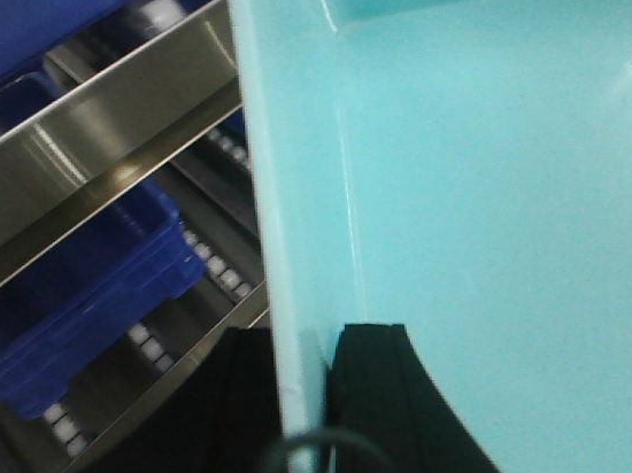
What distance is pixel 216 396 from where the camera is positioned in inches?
3.32

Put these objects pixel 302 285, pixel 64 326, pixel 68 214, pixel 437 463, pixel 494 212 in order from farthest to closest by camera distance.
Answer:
pixel 64 326, pixel 68 214, pixel 494 212, pixel 302 285, pixel 437 463

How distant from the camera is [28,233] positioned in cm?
39.3

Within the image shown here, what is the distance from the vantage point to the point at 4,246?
38.7 cm

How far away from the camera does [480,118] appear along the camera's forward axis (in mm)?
178

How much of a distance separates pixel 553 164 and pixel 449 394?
7.5 cm

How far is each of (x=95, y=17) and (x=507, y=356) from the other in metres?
0.38

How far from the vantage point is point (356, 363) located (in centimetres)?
9.5

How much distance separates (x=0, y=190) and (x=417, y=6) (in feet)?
0.95

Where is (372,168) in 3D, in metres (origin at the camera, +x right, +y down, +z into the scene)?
(0.018, -0.021, 0.176)

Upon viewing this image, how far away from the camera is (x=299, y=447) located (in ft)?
0.28

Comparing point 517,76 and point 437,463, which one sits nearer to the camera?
point 437,463

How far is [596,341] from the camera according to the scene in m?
0.15

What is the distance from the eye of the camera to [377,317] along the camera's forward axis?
160mm

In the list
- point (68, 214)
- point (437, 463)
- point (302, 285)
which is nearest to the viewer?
point (437, 463)

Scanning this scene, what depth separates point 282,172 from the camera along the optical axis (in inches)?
4.43

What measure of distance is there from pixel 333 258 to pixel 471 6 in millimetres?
109

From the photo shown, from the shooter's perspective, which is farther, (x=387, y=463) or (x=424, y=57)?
(x=424, y=57)

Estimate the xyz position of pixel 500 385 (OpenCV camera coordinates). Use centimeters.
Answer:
(4.7, 3.8, 14.9)

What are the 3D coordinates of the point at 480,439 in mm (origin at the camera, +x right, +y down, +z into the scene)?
(41, 50, 146)

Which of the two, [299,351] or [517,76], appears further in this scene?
[517,76]

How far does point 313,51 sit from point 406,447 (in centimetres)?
11.8

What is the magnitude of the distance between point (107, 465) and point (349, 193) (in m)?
0.12
